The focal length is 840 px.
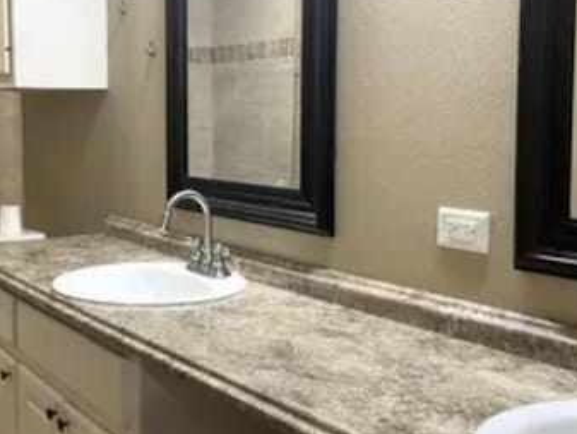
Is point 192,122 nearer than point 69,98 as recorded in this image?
Yes

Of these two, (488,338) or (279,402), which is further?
(488,338)

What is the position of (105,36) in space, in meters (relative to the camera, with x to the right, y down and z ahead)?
(-0.61, -0.60, 2.73)

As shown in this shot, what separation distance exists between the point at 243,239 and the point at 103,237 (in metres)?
0.73

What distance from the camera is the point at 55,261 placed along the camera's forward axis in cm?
227

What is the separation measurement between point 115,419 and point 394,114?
834 millimetres

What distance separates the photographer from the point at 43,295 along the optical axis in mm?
1877

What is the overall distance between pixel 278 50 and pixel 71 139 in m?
1.26

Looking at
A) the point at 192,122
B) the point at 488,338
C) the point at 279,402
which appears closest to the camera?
the point at 279,402

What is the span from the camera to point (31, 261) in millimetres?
2249

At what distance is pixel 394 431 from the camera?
111 centimetres

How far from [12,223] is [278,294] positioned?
1398 mm

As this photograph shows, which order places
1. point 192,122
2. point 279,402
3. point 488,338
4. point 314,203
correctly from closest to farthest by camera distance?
point 279,402, point 488,338, point 314,203, point 192,122

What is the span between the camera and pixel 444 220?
1672mm

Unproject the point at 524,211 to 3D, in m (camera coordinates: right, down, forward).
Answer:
(0.41, -0.01, 1.52)

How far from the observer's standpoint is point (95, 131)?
9.47 ft

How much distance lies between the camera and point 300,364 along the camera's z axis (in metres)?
1.40

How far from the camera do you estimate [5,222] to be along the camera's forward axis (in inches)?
116

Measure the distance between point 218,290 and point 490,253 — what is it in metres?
0.64

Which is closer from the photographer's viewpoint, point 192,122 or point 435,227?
point 435,227

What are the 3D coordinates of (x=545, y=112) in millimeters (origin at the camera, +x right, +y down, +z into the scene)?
(429, -177, 1473)

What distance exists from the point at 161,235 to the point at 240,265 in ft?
1.40

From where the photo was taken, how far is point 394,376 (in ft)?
4.46
